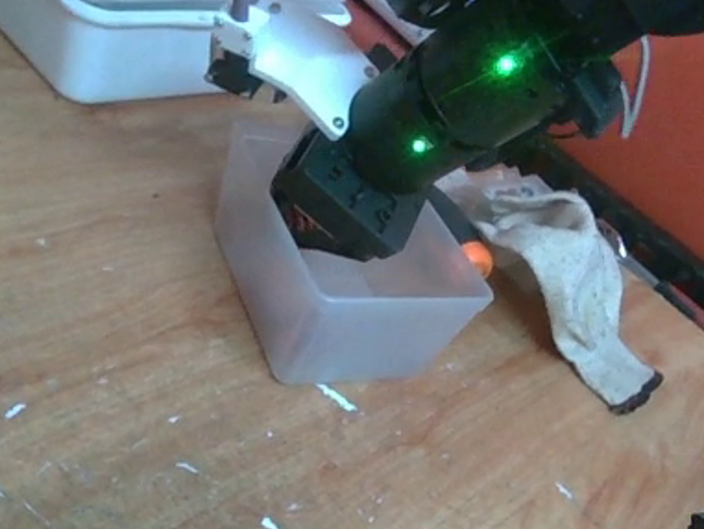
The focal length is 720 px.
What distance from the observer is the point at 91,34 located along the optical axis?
448 millimetres

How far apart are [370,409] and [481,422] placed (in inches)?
2.82

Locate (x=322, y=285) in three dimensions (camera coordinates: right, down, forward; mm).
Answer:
(-18, 13, 437)

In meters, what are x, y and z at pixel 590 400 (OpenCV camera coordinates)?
(0.156, 0.089, 0.474)

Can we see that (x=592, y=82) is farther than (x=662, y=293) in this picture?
No

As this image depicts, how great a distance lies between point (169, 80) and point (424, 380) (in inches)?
11.17

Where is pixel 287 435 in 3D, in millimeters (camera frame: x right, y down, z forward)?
(-32, 84, 348)

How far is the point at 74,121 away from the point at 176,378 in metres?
0.216

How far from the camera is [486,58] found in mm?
278

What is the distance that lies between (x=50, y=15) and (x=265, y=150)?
7.08 inches

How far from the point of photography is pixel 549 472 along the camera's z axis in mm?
405

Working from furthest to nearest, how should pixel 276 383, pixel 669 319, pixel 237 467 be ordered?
1. pixel 669 319
2. pixel 276 383
3. pixel 237 467

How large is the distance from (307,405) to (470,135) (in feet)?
0.522

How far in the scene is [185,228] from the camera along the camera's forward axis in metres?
0.435

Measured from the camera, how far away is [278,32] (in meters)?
0.337

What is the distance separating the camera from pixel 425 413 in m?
0.401

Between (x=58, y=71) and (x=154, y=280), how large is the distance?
0.180 m

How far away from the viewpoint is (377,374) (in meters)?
0.400

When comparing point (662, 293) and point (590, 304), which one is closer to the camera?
point (590, 304)

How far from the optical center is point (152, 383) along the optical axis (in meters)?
0.337

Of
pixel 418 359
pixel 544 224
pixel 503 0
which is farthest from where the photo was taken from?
pixel 544 224

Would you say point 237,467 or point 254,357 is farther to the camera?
point 254,357

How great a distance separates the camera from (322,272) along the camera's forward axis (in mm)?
443
